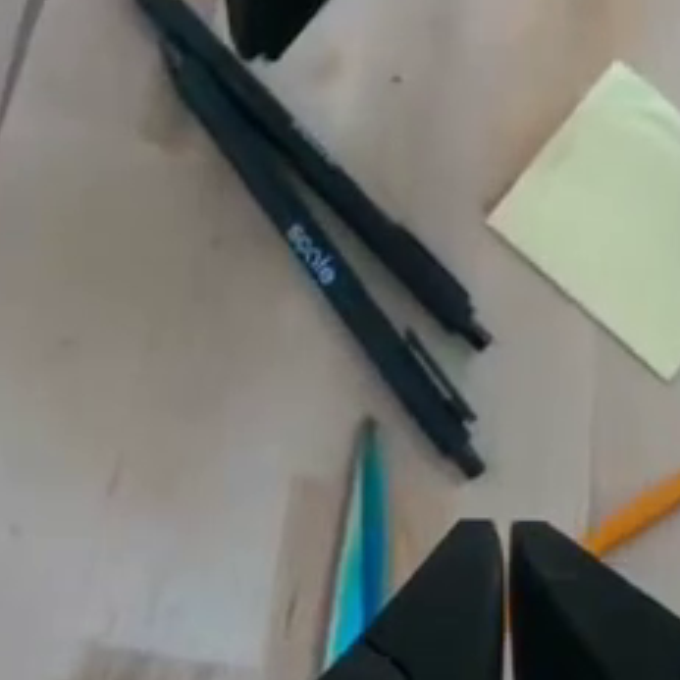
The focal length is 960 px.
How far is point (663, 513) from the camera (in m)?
0.28
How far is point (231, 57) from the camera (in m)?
0.27
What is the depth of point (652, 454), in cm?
28.8
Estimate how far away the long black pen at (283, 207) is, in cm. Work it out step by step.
Real size ~ 14.4 cm
Edges: (161, 49), (485, 469)
Size in pixels = sqrt((485 - 161)**2 + (469 - 49)**2) = 530 px
Distance from the camera = focal length * real size / size in pixels = 960 * 14.4 / 530 = 26.1 cm
